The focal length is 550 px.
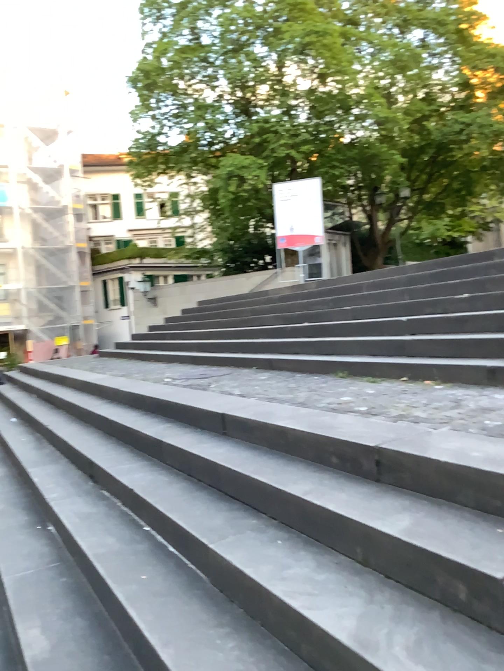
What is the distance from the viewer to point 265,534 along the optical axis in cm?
212

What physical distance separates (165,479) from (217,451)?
0.32 meters

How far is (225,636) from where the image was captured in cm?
172

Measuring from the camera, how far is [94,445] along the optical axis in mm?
4203

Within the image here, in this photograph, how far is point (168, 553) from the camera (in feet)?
7.83

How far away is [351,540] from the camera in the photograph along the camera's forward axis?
1840 millimetres

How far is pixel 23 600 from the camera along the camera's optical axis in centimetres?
242

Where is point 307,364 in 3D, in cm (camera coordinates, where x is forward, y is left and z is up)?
(495, -50, -32)

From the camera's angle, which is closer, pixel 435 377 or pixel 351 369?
pixel 435 377

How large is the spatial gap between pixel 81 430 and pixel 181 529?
8.91 ft

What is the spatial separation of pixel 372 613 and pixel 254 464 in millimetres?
1220

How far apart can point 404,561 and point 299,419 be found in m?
1.25

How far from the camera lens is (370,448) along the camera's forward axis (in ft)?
7.15

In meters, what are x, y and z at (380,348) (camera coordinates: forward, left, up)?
(4.75, -1.11, -0.18)

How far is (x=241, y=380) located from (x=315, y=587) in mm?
3026

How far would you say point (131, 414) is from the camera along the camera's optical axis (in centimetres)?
443

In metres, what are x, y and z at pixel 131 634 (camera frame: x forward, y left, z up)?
(2.00, 0.43, -1.10)

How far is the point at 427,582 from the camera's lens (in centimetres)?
156

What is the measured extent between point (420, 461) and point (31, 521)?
2559 millimetres
